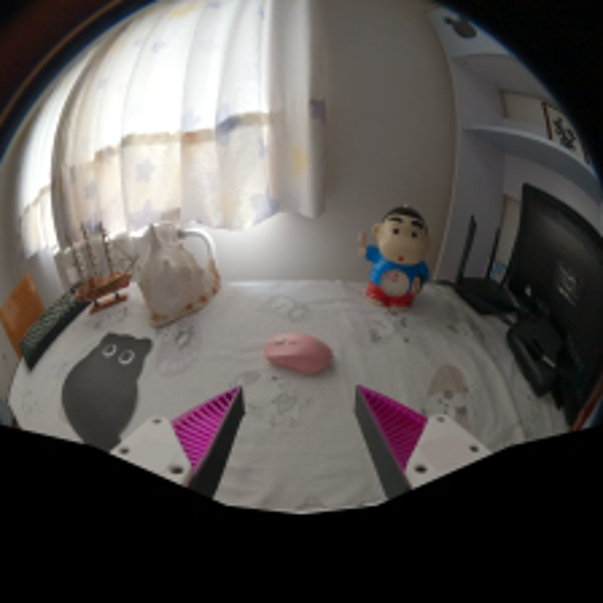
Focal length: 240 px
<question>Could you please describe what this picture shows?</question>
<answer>A two-fingered gripper faces a cloth-covered table by a curtained window, with various items on it including a computer mouse, a figurine, a model ship and a monitor.</answer>
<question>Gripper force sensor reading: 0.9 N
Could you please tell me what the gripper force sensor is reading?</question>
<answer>The gripper force sensor is reading 0.9 N.</answer>
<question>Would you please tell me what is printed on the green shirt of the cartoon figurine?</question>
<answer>The figurine's shirt is actually blue rather than green, and there is a round clock-like design on its front.</answer>
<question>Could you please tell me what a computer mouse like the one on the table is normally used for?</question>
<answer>It is normally used to move the pointer and click on things on a computer screen.</answer>
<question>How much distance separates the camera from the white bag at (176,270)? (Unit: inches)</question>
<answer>16.5</answer>
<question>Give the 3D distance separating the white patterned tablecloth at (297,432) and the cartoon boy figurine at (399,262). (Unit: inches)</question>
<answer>14.2</answer>
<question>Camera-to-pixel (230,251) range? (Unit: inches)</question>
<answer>32.8</answer>
